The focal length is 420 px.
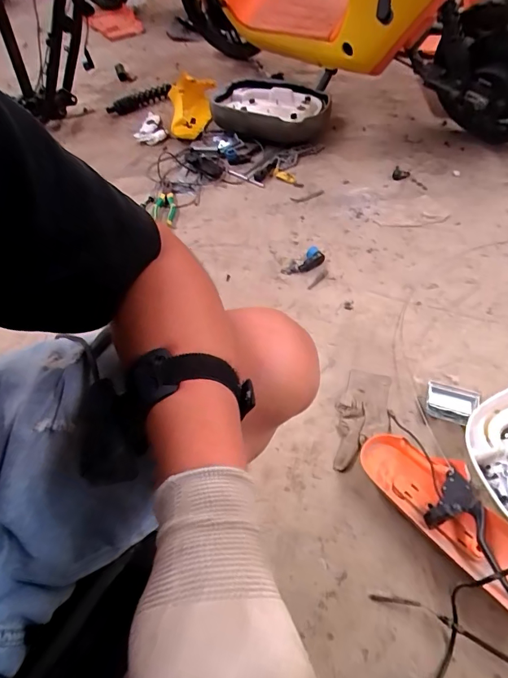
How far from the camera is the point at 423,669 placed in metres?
0.557

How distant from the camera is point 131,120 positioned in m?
1.485

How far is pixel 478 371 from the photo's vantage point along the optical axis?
0.837 m

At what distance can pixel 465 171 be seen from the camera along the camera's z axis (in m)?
1.251

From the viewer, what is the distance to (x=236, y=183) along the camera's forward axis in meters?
1.257

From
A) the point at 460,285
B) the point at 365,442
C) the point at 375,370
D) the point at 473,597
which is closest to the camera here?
the point at 473,597

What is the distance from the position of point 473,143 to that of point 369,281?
0.698m

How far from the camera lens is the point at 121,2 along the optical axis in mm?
2178

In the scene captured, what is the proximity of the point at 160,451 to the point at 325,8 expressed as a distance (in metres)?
1.428

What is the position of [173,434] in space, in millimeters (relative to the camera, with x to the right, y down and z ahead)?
(-45, 54, 237)

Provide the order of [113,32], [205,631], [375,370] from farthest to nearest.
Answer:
[113,32] > [375,370] > [205,631]

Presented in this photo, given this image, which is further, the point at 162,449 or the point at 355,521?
the point at 355,521

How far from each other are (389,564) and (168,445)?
0.543 m

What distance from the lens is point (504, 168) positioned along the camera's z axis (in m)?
1.253

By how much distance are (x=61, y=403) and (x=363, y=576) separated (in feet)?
1.704

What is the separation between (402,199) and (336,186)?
18.9cm

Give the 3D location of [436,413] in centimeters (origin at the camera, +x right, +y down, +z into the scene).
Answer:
(33.1, 13.5, 77.0)

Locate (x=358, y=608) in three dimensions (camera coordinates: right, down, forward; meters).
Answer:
(0.149, 0.386, 0.607)

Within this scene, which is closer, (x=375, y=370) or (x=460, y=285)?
(x=375, y=370)

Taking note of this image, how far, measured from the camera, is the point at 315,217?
1150 millimetres

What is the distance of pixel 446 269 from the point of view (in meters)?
1.000

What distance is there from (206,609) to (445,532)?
2.033 ft

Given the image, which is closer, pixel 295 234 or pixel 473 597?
pixel 473 597
